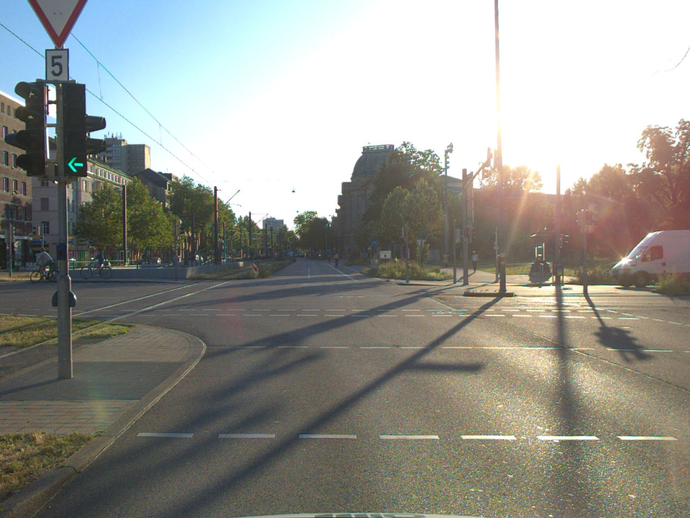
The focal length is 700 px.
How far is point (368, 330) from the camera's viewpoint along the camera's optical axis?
14.5m

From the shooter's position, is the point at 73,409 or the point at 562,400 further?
the point at 562,400

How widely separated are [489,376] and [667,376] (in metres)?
2.34

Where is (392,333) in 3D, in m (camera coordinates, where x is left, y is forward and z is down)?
(-0.94, 13.98, 1.41)

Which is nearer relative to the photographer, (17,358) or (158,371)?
(158,371)

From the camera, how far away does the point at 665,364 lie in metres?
10.2

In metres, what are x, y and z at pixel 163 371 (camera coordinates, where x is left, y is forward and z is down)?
(2.40, 9.17, 1.42)

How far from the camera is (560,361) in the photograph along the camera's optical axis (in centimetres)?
1046

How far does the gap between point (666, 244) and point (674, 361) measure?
27180mm

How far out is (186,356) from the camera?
10470 millimetres

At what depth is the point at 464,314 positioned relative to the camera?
18.3 m

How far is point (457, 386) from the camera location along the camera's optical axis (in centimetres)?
831

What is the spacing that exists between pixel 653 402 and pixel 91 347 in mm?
8529

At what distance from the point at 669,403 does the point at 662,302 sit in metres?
16.5

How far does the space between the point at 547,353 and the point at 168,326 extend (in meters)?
8.20

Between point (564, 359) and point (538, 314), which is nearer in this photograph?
point (564, 359)

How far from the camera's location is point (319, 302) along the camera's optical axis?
74.7ft

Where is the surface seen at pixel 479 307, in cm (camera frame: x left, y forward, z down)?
(-395, 2053, 135)

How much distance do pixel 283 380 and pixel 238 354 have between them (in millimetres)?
2474

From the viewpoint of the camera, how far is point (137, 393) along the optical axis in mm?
7675

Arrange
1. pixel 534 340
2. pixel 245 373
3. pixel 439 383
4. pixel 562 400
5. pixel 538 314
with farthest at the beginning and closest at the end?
pixel 538 314 → pixel 534 340 → pixel 245 373 → pixel 439 383 → pixel 562 400

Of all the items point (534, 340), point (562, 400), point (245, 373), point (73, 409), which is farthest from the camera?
point (534, 340)

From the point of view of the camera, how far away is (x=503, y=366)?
32.4ft
